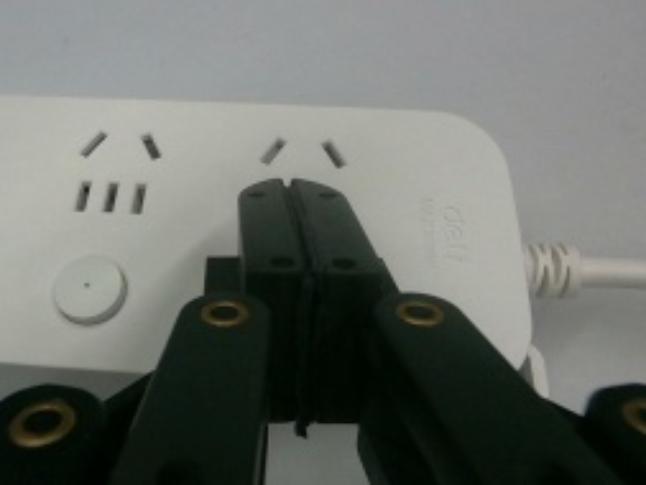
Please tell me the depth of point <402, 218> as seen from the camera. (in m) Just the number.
0.125
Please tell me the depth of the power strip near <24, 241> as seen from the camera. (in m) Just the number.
0.115
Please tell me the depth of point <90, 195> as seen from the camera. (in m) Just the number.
0.122
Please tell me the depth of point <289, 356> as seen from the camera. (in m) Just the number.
0.086
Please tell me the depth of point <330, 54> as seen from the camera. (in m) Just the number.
0.189
